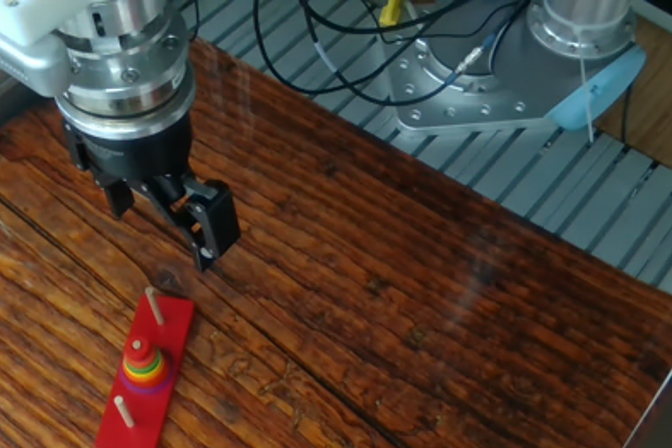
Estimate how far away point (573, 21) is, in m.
0.80
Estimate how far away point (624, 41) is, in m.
0.83
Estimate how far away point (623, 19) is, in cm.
79.6
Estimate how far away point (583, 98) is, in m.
0.86
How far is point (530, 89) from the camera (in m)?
0.90
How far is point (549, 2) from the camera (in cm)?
81.0
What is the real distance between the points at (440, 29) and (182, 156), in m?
0.55
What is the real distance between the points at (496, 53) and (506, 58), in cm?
1.5
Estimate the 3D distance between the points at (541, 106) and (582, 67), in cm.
7.9
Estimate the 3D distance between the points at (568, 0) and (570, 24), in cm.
2.8
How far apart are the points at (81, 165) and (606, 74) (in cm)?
55.9
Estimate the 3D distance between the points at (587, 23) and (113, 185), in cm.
50.3
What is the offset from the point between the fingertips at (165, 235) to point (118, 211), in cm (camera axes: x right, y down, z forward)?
-3.9, -2.0, 0.5
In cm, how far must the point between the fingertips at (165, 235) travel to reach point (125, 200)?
4.5
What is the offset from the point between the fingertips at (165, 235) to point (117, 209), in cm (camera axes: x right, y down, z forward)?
-4.0, -2.1, 0.2
